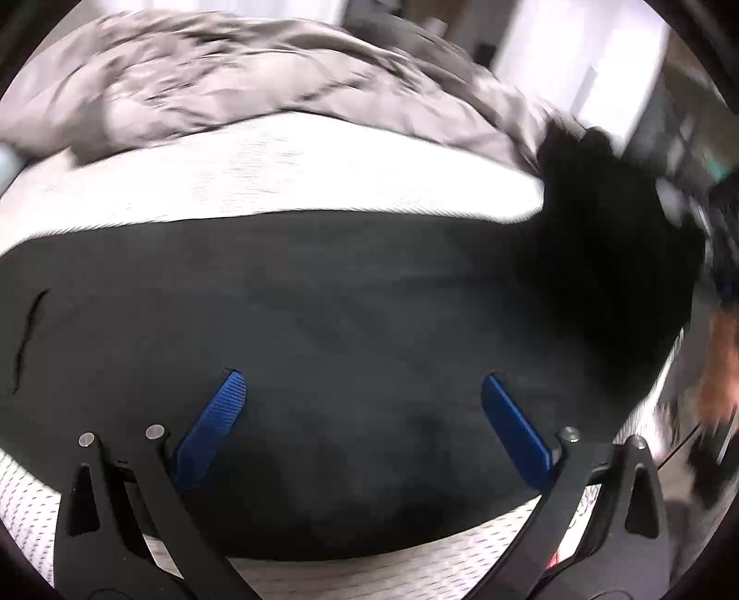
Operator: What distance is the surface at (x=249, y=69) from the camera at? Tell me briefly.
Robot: Close to 407 mm.
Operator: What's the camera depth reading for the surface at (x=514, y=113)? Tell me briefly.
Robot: 527 mm.
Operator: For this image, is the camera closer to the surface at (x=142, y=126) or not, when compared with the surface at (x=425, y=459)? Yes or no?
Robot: no
